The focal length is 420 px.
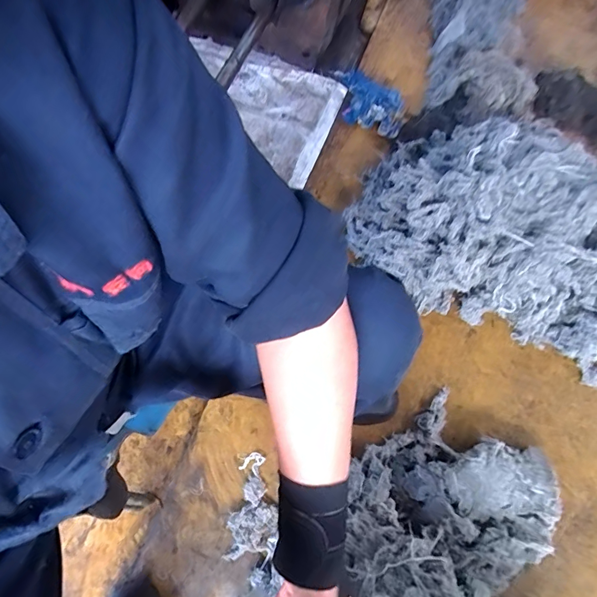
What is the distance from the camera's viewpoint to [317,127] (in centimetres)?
105.3

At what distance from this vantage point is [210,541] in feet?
2.391

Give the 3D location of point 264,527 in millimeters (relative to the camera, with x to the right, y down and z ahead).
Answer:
(-60, 403, 735)

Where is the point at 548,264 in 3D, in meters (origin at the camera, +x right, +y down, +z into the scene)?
(0.463, -0.063, 0.775)

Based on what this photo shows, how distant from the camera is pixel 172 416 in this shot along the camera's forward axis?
2.632ft

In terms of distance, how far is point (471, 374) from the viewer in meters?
0.832

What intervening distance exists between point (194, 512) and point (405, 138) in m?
0.954

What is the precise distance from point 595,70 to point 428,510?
1.309 m

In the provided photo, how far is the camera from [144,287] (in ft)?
0.801

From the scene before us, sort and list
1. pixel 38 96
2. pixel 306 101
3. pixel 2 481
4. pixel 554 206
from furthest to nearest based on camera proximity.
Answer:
pixel 306 101 > pixel 554 206 > pixel 2 481 > pixel 38 96

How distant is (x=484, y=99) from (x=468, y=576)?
99.9 cm

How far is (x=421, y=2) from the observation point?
4.131 ft

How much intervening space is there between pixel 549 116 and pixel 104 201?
1204 mm

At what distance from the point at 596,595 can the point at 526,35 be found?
137.3 cm

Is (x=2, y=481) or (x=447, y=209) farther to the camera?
(x=447, y=209)

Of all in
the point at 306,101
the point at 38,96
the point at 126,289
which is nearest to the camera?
the point at 38,96

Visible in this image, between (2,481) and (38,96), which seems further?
(2,481)

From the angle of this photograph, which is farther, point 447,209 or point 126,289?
point 447,209

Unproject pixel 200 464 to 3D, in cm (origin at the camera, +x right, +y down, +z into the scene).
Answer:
(-18.1, 30.8, 77.5)

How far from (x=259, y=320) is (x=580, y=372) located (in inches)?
31.40

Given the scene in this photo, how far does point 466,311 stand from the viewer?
84.2cm

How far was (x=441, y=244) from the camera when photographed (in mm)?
800

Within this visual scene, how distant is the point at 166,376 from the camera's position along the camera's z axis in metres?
0.442
